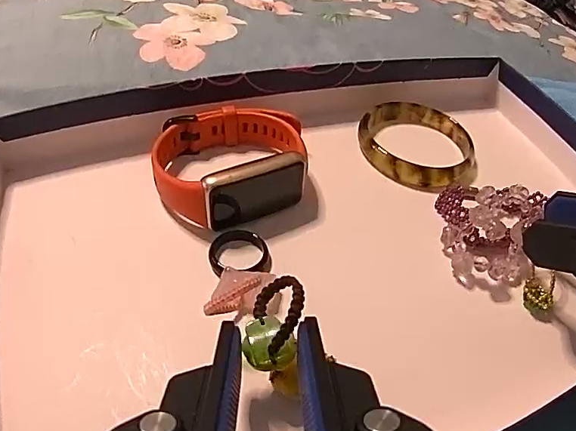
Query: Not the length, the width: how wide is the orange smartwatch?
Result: 61 mm
